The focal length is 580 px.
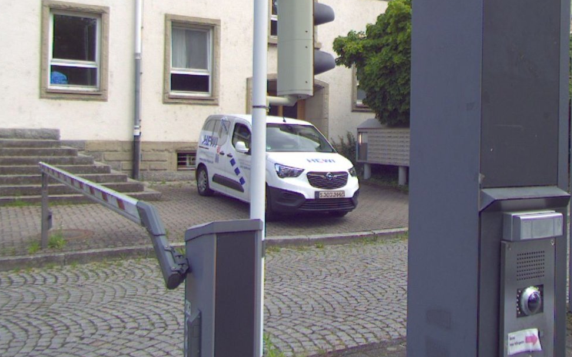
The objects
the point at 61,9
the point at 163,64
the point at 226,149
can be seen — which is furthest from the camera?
the point at 163,64

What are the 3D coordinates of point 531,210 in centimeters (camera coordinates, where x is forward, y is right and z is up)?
(1192, 508, -63)

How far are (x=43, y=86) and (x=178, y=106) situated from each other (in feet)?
10.8

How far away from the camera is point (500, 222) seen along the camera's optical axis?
11.2 meters

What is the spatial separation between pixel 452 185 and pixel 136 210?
782 cm

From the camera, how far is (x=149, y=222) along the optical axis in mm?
9413

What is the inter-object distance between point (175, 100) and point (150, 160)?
1.64m

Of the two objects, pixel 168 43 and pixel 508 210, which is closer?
pixel 508 210

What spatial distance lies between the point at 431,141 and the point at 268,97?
11.4 metres

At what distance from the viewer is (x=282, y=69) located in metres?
3.07

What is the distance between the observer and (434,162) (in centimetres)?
1371

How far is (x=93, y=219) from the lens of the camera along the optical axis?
947cm

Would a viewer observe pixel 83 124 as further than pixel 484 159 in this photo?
No

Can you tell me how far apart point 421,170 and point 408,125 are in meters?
14.8

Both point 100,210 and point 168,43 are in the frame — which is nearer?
point 100,210

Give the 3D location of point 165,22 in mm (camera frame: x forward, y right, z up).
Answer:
(15058, -3159, 3939)

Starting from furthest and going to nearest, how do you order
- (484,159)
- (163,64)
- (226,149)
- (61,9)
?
(484,159) → (163,64) → (61,9) → (226,149)

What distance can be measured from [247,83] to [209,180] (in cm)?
936

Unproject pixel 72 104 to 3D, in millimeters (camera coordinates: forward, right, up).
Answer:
(14240, -5200, 1755)

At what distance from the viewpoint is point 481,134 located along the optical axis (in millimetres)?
17262

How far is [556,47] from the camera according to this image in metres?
1.29

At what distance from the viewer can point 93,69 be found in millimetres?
14449

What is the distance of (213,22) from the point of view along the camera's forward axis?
1567 cm
